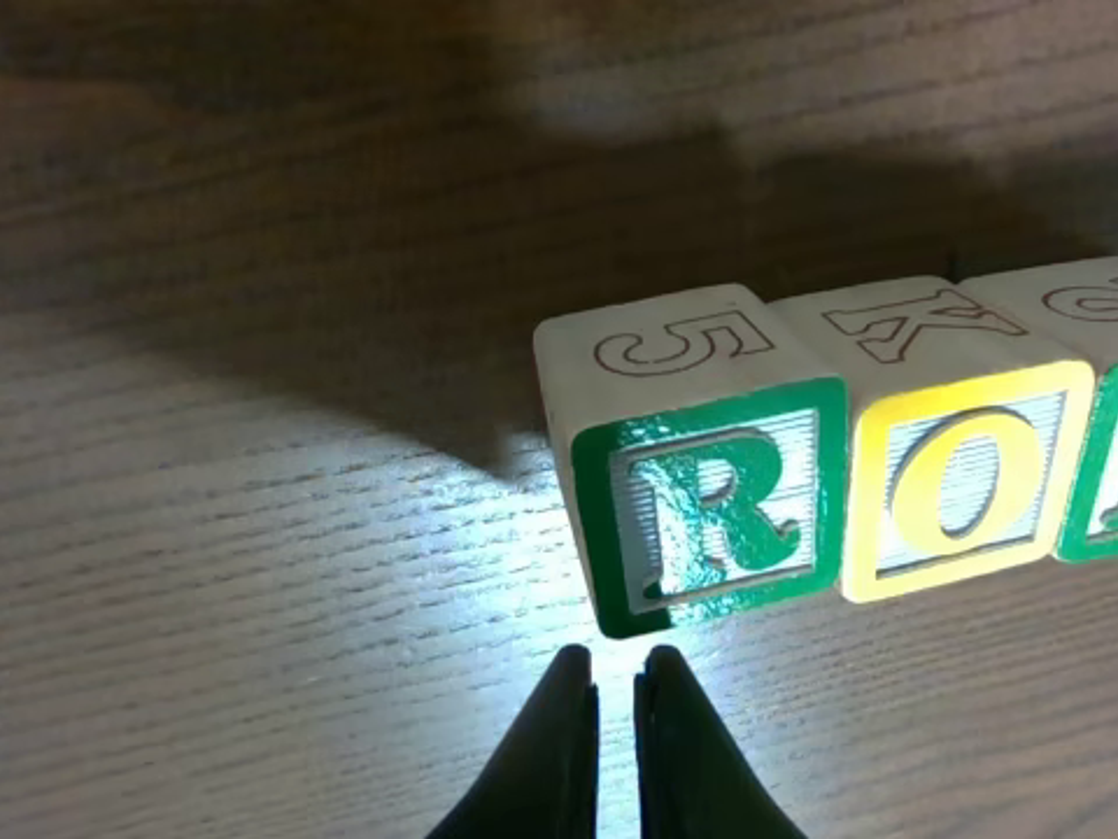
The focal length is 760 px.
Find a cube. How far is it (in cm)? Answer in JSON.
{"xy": [695, 404], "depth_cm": 7.6}
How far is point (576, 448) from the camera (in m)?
0.075
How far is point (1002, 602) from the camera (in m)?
0.148
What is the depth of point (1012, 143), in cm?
10.2
